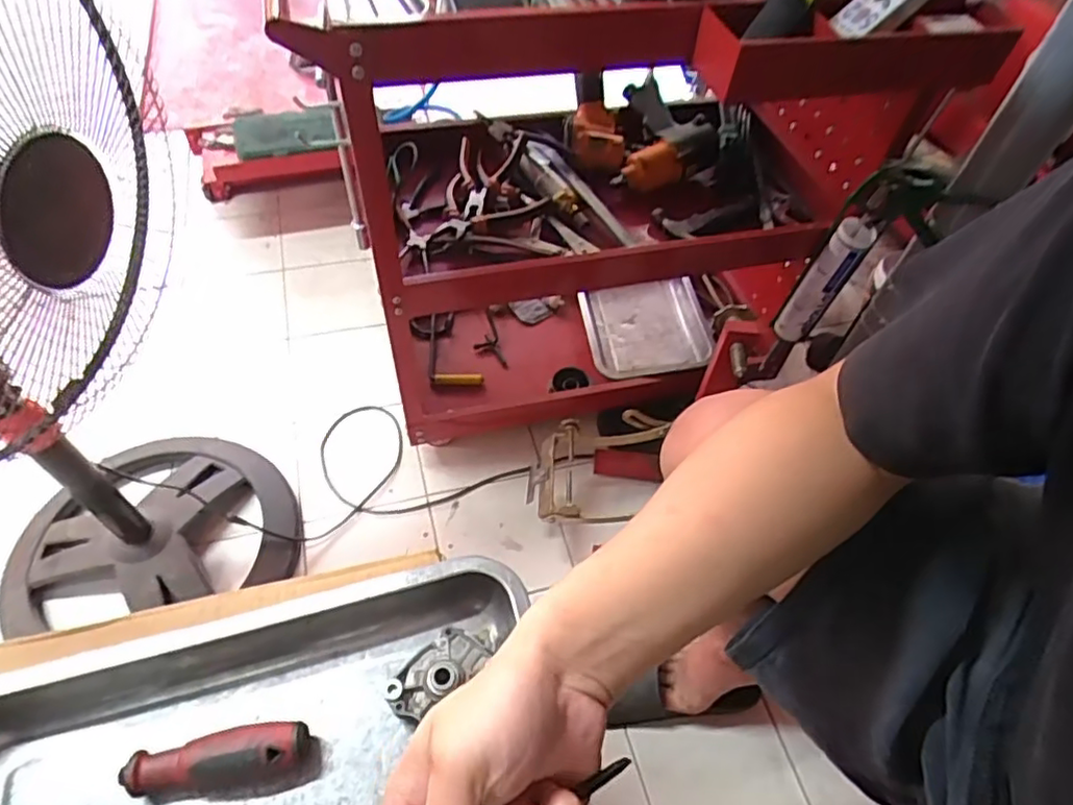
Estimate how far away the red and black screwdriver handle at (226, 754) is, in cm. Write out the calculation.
Endpoints: (118, 779), (311, 745)
Actual span ≈ 12.7 cm
Span in pixels = √((311 - 118)² + (779 - 745)²) = 196 px
Focal length ≈ 650 px
Distance = focal length × actual span / span in pixels = 650 × 12.7 / 196 = 42.1 cm
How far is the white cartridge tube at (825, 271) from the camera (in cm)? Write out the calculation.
Endpoints: (865, 220), (781, 340)
Actual span ≈ 21.9 cm
Span in pixels = √((865 - 781)² + (340 - 220)²) = 146 px
Distance = focal length × actual span / span in pixels = 650 × 21.9 / 146 = 97.5 cm
